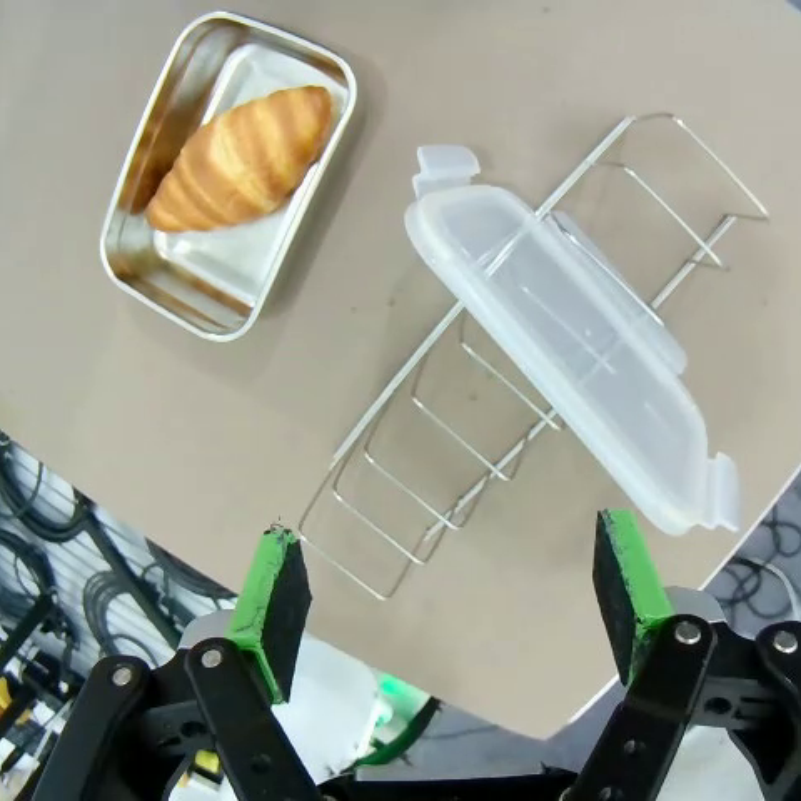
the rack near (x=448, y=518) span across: 10.4 cm
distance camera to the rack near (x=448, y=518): 43.0 cm
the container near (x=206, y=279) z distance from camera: 40.9 cm
